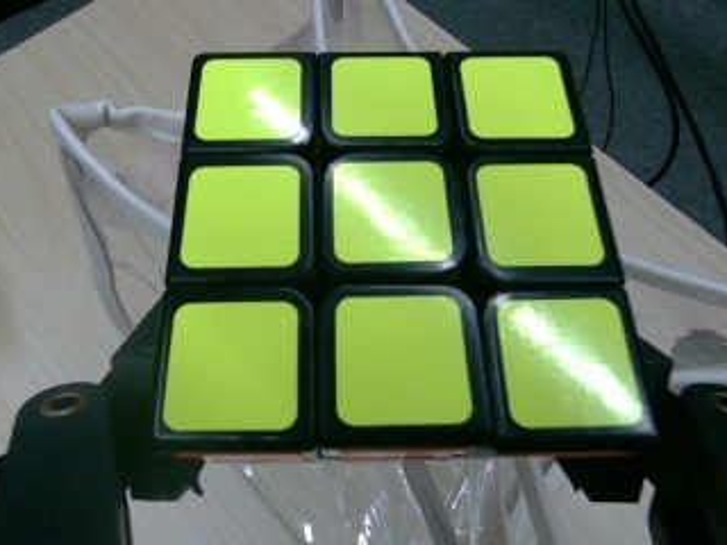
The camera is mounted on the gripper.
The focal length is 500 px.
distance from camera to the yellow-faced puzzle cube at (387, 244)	7.4 cm
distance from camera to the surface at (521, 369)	6.8 cm
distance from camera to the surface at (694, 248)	37.2 cm
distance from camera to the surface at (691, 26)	130.5 cm
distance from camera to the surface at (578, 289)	7.4 cm
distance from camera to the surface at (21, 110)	37.5 cm
